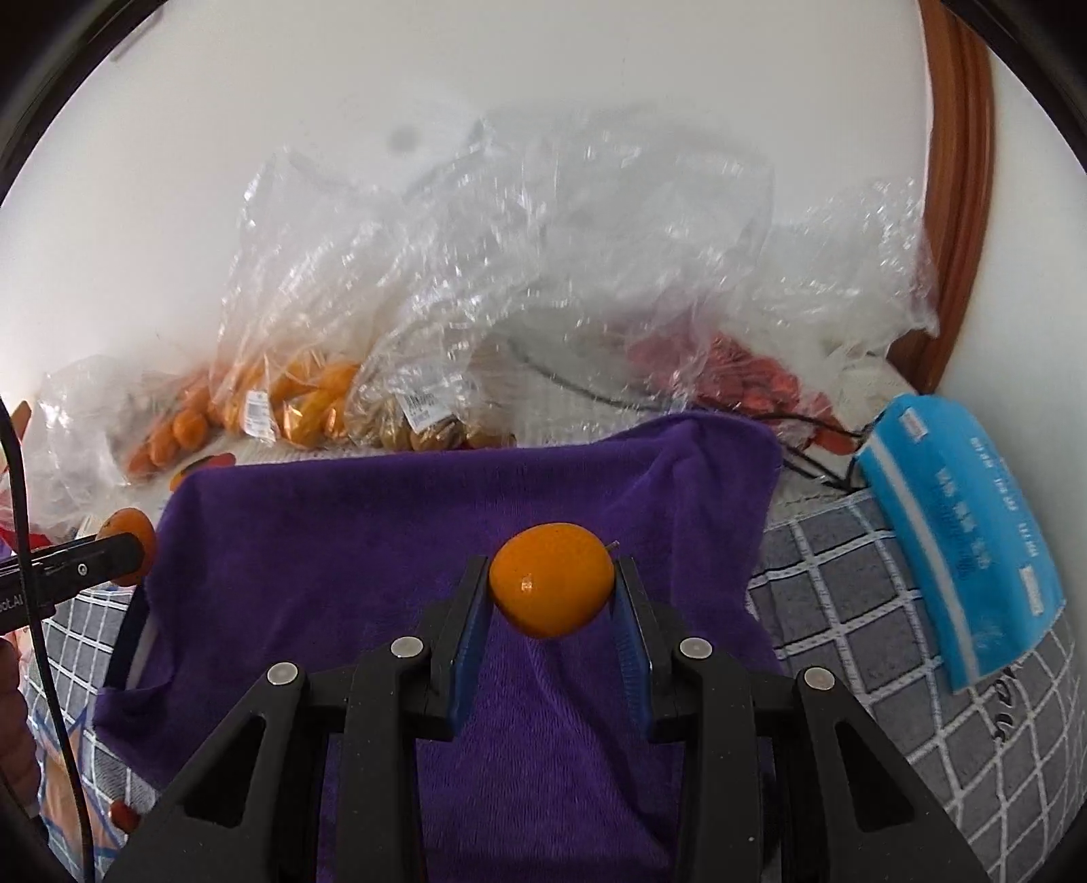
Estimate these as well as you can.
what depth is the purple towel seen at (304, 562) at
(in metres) Looks like 0.20 m.
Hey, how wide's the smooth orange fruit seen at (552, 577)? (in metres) Looks like 0.03 m.
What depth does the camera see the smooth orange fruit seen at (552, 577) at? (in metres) Roughly 0.10 m from the viewpoint.
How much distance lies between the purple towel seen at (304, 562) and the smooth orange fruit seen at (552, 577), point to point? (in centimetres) Straight line: 18 cm.
